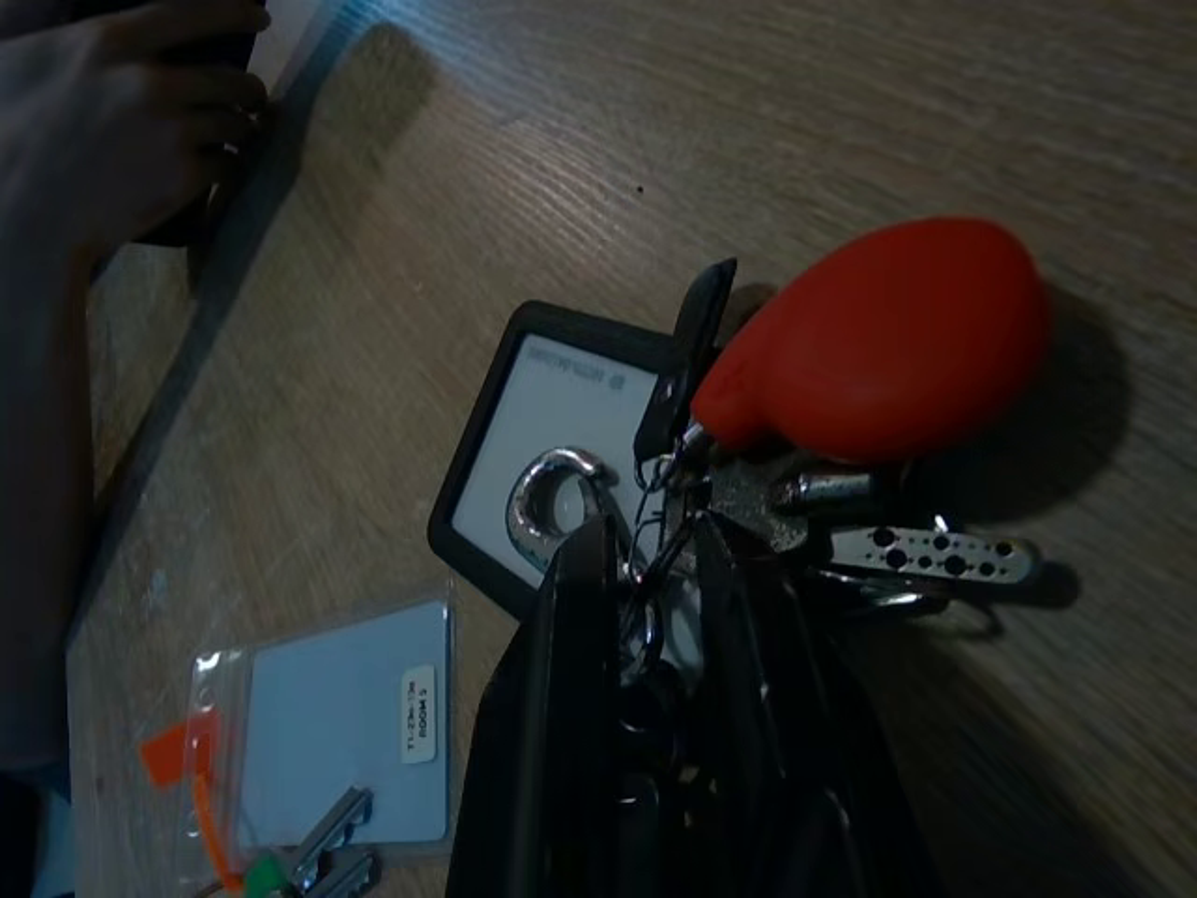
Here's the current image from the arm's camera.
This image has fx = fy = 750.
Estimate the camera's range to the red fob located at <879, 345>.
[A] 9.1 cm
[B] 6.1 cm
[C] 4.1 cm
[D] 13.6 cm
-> A
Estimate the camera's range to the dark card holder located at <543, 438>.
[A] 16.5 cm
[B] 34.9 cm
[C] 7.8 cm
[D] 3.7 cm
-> A
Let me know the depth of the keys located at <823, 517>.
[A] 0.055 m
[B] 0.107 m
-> B
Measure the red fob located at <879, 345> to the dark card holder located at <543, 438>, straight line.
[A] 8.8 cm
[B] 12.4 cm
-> A
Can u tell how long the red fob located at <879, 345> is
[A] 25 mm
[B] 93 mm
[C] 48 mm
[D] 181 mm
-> C
